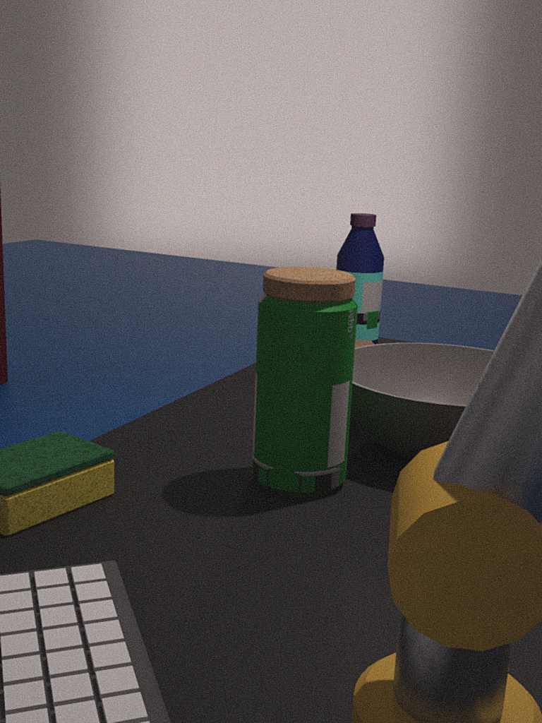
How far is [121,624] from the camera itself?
41.0 centimetres

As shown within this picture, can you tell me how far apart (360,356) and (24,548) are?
355 millimetres

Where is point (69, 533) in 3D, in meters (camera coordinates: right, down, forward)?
(-0.126, 0.107, 0.531)

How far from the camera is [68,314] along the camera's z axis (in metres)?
4.120

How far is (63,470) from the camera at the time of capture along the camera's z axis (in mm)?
547

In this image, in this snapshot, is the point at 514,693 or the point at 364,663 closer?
the point at 514,693

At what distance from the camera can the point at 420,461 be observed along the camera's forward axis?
33.2 cm

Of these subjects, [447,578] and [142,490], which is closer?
[447,578]

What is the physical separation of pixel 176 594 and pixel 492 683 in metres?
0.204

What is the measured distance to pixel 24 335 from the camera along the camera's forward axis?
3.669 meters

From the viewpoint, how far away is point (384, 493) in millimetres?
611

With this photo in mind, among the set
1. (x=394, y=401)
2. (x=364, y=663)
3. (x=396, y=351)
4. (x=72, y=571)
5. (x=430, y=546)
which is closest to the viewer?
(x=430, y=546)

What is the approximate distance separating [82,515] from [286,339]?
0.577 feet

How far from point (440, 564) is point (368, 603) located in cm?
18.8

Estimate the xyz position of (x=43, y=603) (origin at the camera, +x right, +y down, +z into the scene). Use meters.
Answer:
(-0.112, 0.119, 0.420)

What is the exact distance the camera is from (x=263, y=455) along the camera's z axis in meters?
0.598

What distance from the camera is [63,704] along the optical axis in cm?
35.0
